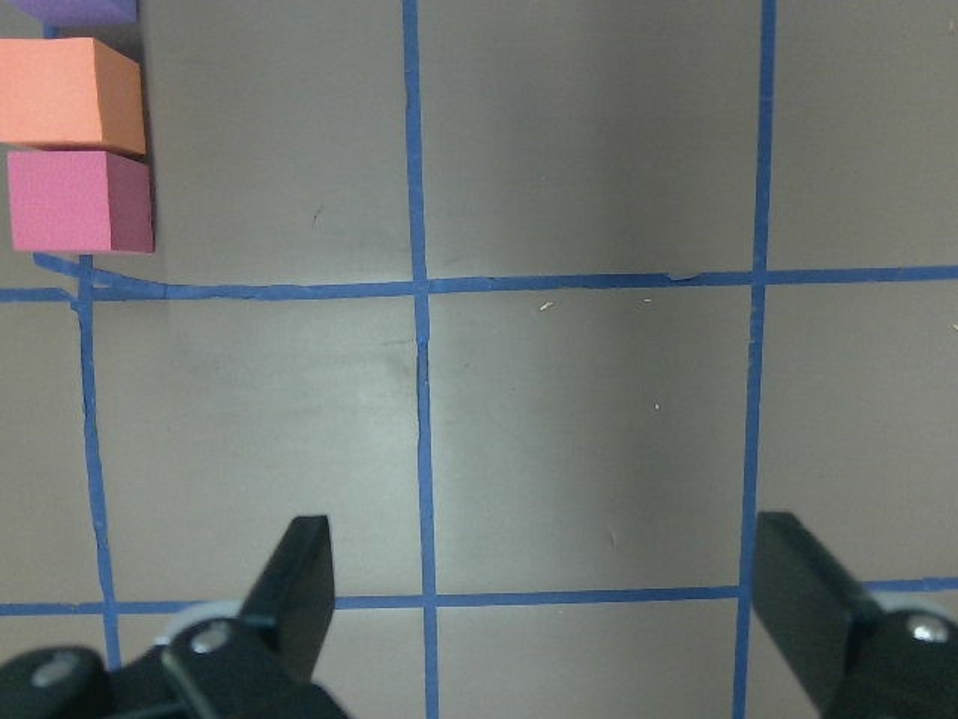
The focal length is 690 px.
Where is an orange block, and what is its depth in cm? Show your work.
Position in the image: (71, 93)
Endpoints: (72, 39), (72, 147)
Size in the image = 147 - 39 = 108 px
Actual size ≈ 6.4 cm
Depth = focal length · actual size / size in the image = 690 · 6.4 / 108 = 40.9 cm
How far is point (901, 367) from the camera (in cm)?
50.5
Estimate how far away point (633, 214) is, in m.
0.490
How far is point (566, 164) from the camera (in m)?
0.486
